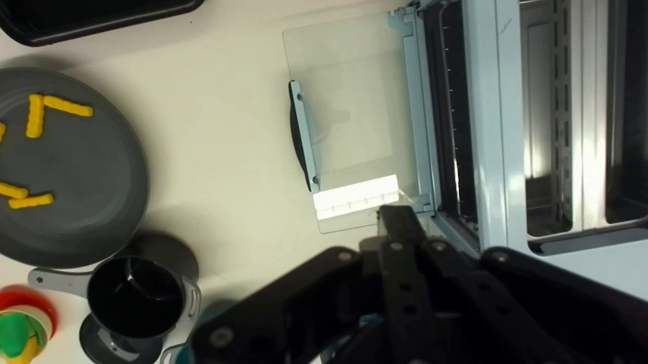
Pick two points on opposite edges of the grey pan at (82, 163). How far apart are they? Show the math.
Actual span ≈ 23.6 cm
Edge pixels: (74, 79), (74, 267)
Apparent span = 267 - 79 = 188 px
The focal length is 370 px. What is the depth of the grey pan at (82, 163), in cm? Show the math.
Distance from the camera = focal length * actual span / apparent span = 370 * 23.6 / 188 = 46.4 cm
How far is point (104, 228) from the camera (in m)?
0.48
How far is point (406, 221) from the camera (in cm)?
15.0
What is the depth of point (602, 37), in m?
0.38
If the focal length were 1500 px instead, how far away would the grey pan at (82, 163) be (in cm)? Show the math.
Distance from the camera = focal length * actual span / apparent span = 1500 * 23.6 / 188 = 188.3 cm
